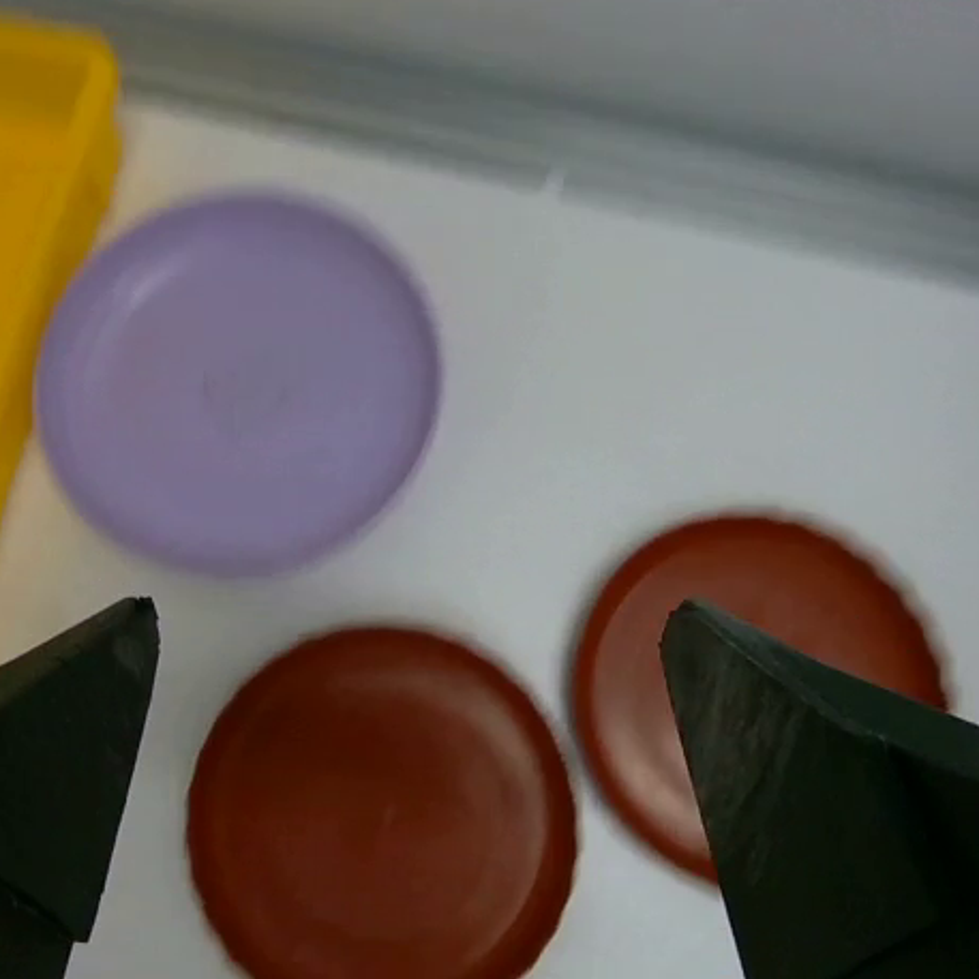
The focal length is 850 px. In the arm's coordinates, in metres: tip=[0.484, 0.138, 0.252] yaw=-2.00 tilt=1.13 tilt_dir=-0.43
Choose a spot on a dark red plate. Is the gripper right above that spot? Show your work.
Dark red plate: pixel (382, 836)
Where the gripper would land: (418, 689)
Offset right in the image ≈ -0.017 m
Offset up in the image ≈ -0.066 m
Image right, in the arm's axes = (cos(yaw), sin(yaw)) = (cos(-2.00), sin(-2.00)) = (-0.416, -0.909)
Image up, in the arm's axes = (-sin(yaw), cos(yaw)) = (0.909, -0.416)
Move = offset right * image right + offset up * image up = -0.017 * (-0.416, -0.909) + (-0.066) * (0.909, -0.416) = (-0.053, 0.043) m
New position = tip + move = (0.484, 0.138) + (-0.053, 0.043) = (0.431, 0.181) m
Length of the move = sqrt((-0.053)^2 + 0.043^2) = 0.068 m
Lined up (within 0.02 m)? 0.068 >= 0.02, so no
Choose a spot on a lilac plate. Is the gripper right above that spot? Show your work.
Lilac plate: pixel (241, 373)
Where the gripper would land: (418, 689)
Offset right in the image ≈ -0.093 m
Offset up in the image ≈ 0.164 m
Image right, in the arm's axes = (cos(yaw), sin(yaw)) = (cos(-2.00), sin(-2.00)) = (-0.416, -0.909)
Image up, in the arm's axes = (-sin(yaw), cos(yaw)) = (0.909, -0.416)
Move = offset right * image right + offset up * image up = -0.093 * (-0.416, -0.909) + 0.164 * (0.909, -0.416) = (0.188, 0.016) m
New position = tip + move = (0.484, 0.138) + (0.188, 0.016) = (0.672, 0.154) m
Length of the move = sqrt(0.188^2 + 0.016^2) = 0.189 m
Lined up (within 0.02 m)? 0.189 >= 0.02, so no
